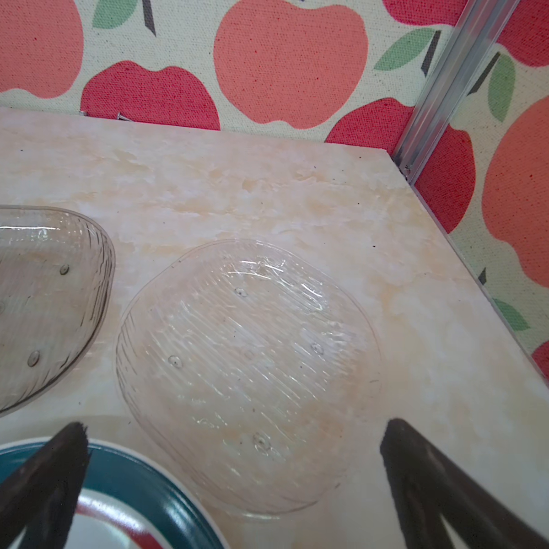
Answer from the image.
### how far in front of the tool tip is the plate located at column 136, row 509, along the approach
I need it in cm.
~1.2 cm.

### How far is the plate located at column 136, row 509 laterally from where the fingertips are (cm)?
4.1 cm left.

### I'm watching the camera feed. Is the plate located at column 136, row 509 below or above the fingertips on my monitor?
Below.

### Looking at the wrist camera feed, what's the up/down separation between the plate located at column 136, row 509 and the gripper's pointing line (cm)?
5.9 cm down.

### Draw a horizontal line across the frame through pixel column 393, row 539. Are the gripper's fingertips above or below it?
Above.

